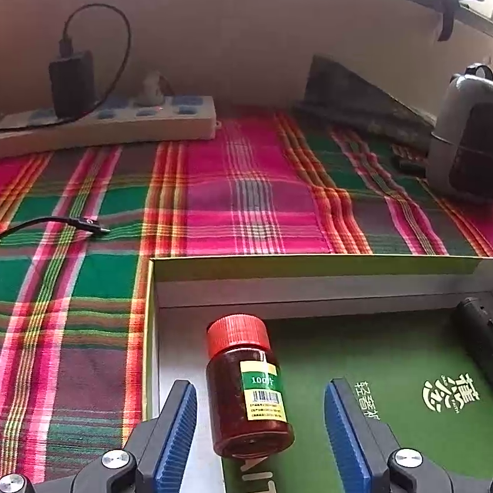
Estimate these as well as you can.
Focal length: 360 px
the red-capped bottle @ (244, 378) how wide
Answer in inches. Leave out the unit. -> 1.1
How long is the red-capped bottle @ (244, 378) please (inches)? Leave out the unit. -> 2.4
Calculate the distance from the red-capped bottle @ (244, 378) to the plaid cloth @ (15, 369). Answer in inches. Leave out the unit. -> 4.8
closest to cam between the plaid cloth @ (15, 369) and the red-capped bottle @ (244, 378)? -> red-capped bottle
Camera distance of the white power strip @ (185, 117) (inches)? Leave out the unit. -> 12.7
